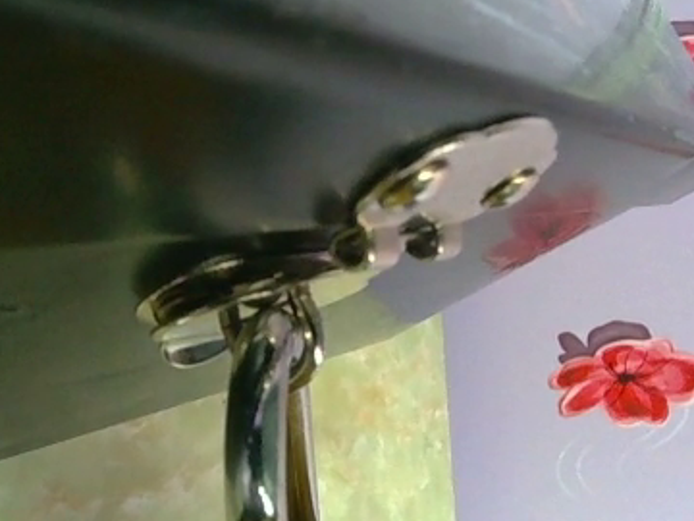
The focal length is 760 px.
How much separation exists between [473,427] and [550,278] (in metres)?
0.147

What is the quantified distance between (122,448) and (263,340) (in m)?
0.187

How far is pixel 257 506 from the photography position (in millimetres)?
66

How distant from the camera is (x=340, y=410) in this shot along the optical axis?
40.8cm

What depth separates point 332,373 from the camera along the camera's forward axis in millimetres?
404

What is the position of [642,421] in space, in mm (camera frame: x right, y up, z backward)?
(238, -130, -618)

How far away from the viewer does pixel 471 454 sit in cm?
65.7

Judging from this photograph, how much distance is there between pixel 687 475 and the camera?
23.42 inches

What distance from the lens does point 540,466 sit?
635 mm

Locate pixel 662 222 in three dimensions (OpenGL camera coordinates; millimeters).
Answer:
(265, 31, -660)

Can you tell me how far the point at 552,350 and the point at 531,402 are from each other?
0.049m

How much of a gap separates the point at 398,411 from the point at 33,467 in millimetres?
320

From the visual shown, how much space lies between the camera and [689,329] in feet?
2.056

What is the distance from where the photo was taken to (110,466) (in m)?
0.231

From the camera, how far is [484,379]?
0.673m

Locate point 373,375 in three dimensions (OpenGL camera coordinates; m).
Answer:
(0.015, -0.071, -0.464)

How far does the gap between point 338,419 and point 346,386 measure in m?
0.024
